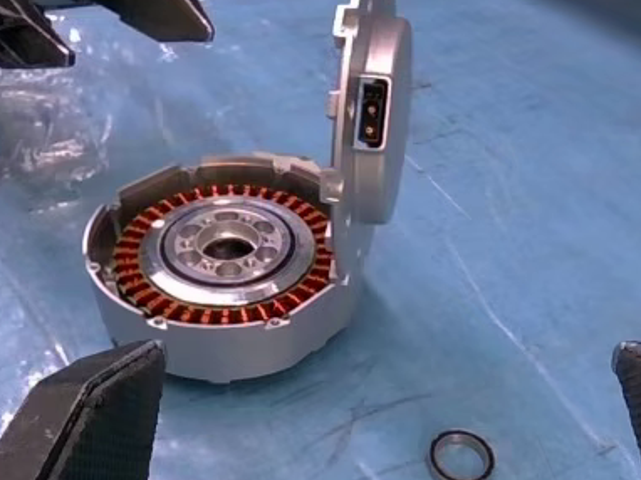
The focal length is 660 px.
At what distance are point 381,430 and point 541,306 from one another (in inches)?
3.38

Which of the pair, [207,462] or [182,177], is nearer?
[207,462]

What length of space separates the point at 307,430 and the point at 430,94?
24.1 centimetres

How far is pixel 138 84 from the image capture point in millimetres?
382

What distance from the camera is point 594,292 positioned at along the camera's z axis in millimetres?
255

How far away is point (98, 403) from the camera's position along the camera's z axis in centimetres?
7.6

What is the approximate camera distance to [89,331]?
23.1cm

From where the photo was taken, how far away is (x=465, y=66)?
420 millimetres

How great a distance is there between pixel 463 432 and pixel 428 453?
0.53 inches

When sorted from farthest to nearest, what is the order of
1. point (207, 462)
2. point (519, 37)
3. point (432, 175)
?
point (519, 37), point (432, 175), point (207, 462)

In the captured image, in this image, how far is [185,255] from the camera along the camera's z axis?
21.9 centimetres

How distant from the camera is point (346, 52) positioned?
0.520 ft

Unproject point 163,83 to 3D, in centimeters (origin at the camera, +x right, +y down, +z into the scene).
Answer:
(-8.8, -8.8, 38.5)

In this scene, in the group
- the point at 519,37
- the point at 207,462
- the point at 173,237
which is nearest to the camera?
the point at 207,462

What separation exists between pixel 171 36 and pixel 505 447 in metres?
0.243

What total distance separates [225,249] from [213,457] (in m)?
0.072

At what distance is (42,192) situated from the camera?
0.966 feet

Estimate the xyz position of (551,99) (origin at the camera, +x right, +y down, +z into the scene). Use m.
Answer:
(0.132, -0.079, 0.388)

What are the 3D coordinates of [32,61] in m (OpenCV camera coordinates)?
(-0.111, -0.069, 0.263)

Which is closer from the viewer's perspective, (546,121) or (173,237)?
(173,237)

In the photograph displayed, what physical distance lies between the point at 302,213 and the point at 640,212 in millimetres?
160

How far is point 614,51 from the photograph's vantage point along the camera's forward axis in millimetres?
459

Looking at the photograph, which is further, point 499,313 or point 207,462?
point 499,313
